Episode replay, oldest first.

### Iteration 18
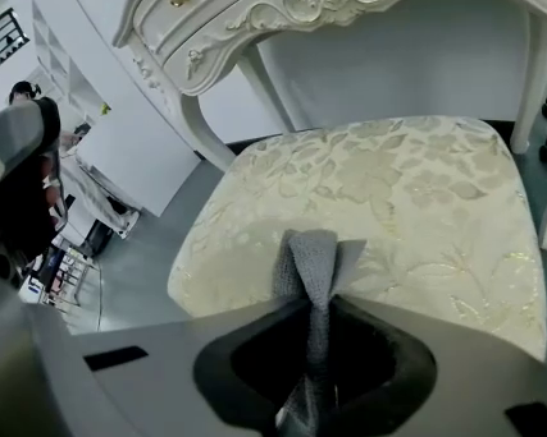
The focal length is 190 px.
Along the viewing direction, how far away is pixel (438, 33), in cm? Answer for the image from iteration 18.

approximately 26.3 centimeters


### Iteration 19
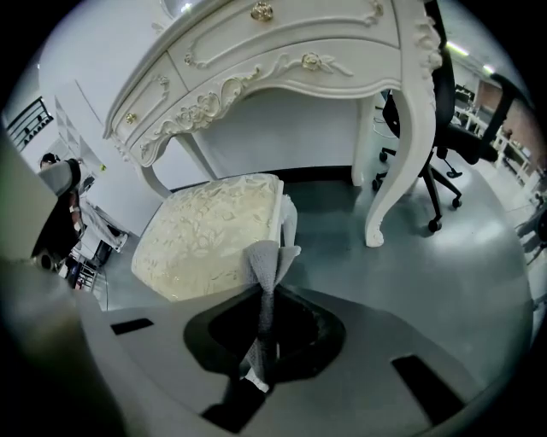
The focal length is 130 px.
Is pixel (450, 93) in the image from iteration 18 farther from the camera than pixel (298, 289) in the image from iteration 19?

yep

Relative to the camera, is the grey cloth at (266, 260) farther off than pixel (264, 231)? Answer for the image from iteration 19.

nope

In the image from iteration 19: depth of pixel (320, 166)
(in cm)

approximately 70.0 centimeters

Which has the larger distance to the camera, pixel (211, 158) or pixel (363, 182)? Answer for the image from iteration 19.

pixel (211, 158)

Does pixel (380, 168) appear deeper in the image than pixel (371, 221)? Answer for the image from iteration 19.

yep

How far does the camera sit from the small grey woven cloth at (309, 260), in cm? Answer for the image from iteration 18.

approximately 10.6 centimeters

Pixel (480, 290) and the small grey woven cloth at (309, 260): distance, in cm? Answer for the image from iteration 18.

approximately 9.6 centimeters

